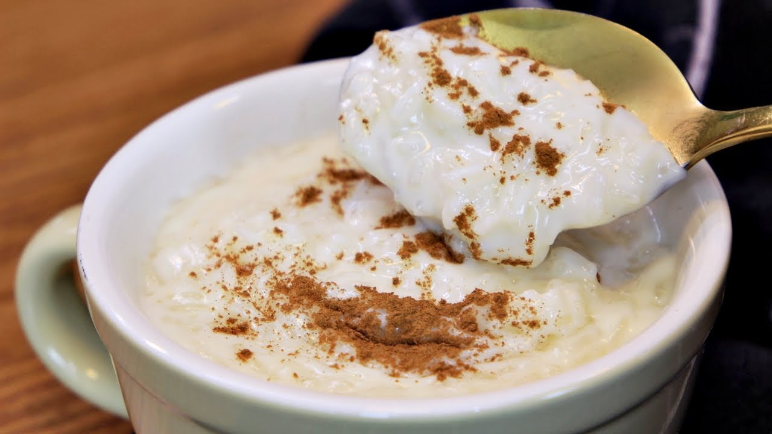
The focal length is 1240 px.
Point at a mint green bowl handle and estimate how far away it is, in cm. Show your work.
Pixel: (63, 315)
Edge pixels: (37, 231), (97, 406)
Size in the image = sqrt((97 - 37)**2 + (406 - 231)**2) = 185 px
Actual size ~ 3.1 cm
Distance from the camera = focal length * actual size / size in the image = 1240 * 3.1 / 185 = 20.8 cm
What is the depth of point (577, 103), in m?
0.202
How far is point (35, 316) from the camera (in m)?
0.207
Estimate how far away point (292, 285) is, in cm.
19.8
